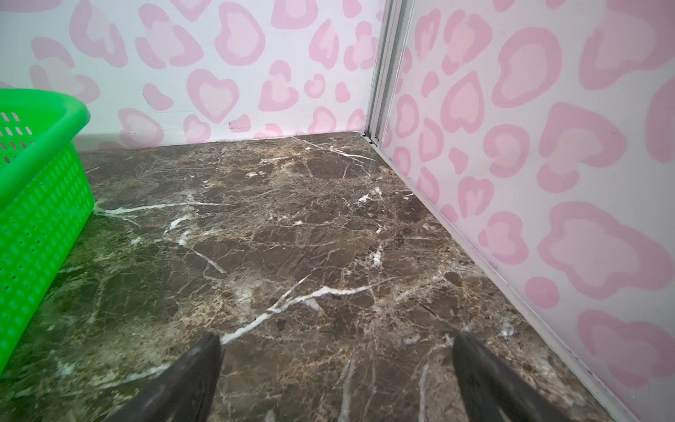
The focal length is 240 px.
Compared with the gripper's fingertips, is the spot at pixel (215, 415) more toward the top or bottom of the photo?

Bottom

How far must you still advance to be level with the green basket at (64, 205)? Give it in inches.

5.1 inches

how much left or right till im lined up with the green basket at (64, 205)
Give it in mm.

Left: 239 millimeters

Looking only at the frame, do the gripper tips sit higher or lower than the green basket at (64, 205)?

Lower

